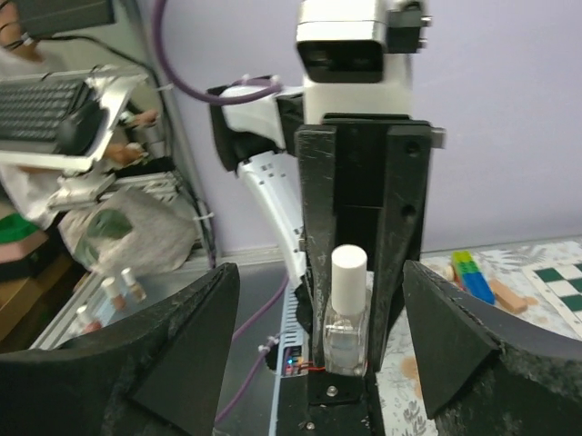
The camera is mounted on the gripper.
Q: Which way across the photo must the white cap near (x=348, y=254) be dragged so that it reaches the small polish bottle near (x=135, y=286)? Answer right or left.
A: left
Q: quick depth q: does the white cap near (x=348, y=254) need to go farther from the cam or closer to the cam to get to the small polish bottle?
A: farther
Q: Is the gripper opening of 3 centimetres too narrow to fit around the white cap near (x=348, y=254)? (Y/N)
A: N
